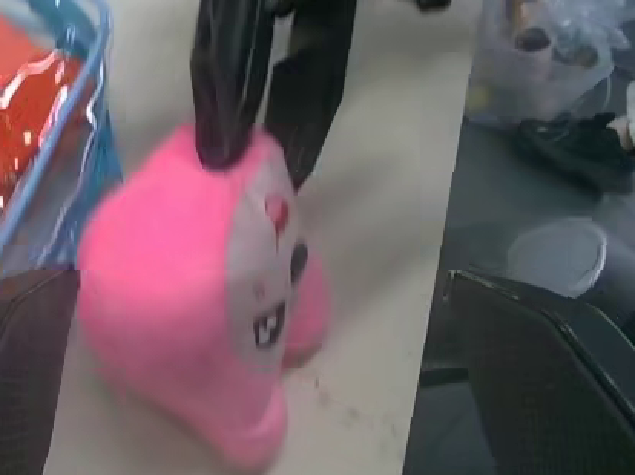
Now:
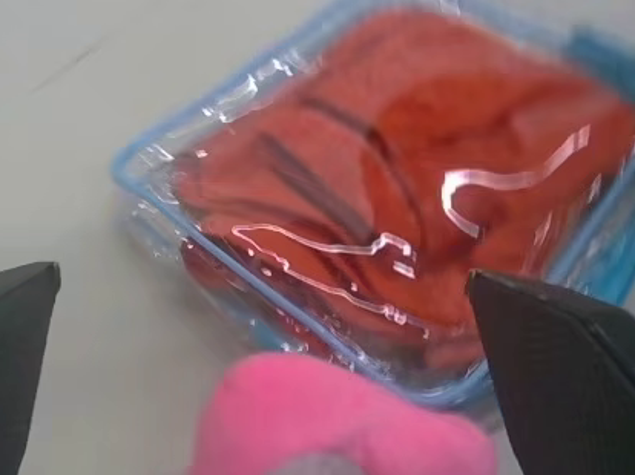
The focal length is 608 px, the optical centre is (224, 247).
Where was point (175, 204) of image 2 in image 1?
out of view
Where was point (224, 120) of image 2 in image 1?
out of view
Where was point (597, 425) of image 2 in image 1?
on the gripper
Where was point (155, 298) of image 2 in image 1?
out of view
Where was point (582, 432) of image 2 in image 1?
on the gripper
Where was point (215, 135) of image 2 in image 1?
out of view
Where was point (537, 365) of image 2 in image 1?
on the gripper
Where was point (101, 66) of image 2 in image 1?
out of view
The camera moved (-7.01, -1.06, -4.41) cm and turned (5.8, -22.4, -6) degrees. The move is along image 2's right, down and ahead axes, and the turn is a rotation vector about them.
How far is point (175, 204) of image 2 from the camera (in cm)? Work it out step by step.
Same point in image 1: out of view, so can't triangulate
Depth by eye ≈ 26.4 cm
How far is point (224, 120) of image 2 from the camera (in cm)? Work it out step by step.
Same point in image 1: out of view, so can't triangulate
Depth by eye ≈ 30.1 cm
